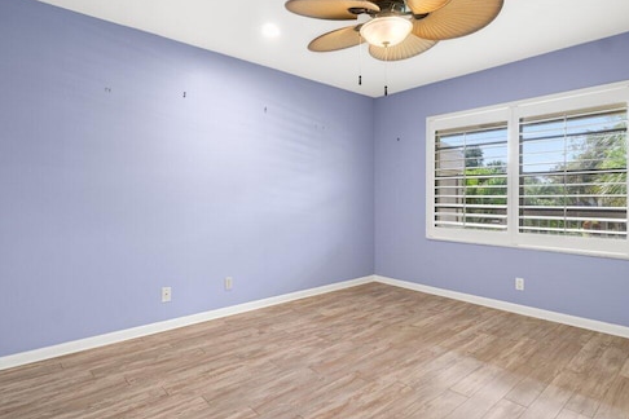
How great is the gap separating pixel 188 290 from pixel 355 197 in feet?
8.46

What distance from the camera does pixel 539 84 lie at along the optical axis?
12.0ft

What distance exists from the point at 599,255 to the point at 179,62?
426 centimetres

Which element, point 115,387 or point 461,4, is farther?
point 115,387

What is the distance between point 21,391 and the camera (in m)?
2.27

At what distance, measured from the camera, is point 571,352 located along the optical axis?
2.90m

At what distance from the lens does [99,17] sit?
288 centimetres

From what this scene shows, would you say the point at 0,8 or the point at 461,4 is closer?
the point at 461,4

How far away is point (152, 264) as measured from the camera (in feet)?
10.6

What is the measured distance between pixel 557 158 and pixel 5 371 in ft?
16.1

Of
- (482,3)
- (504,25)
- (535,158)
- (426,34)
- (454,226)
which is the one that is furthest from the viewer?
(454,226)

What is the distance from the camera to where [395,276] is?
5048 millimetres

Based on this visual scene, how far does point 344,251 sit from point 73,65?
359 centimetres

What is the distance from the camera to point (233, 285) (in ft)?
12.4

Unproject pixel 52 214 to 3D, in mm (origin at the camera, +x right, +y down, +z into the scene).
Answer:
(-1992, 32, 2725)

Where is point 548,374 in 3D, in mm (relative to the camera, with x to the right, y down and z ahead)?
(1617, 1139, 2550)

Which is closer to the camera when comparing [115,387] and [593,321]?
[115,387]

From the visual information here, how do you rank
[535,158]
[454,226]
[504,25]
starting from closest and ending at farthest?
[504,25], [535,158], [454,226]

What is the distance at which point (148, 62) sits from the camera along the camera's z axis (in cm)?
316

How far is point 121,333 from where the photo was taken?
3.06 m

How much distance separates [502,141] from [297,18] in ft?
8.51

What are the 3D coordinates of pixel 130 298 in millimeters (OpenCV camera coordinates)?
(-1583, 758, 3105)

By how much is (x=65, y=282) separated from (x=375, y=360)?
8.06 feet
